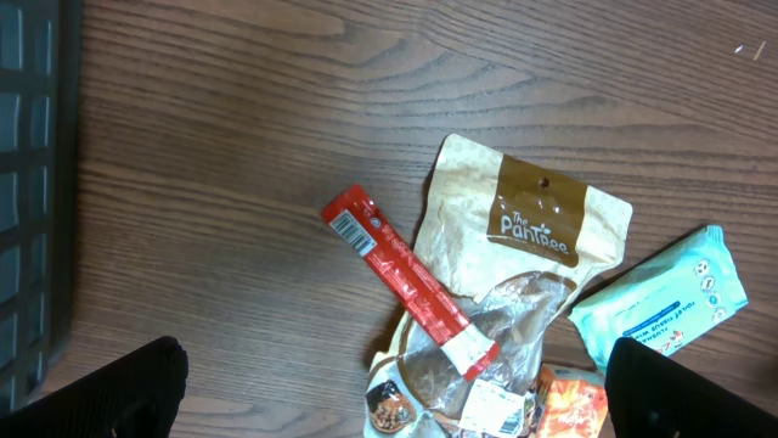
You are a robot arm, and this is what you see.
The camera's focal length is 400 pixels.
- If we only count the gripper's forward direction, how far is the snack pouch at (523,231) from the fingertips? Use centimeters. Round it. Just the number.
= 16
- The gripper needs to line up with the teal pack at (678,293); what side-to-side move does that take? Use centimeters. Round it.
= right 22
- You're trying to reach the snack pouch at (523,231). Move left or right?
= right
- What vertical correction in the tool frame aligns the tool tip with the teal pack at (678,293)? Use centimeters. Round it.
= down 11
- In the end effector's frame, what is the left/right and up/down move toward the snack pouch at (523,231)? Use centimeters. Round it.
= right 9, then down 5
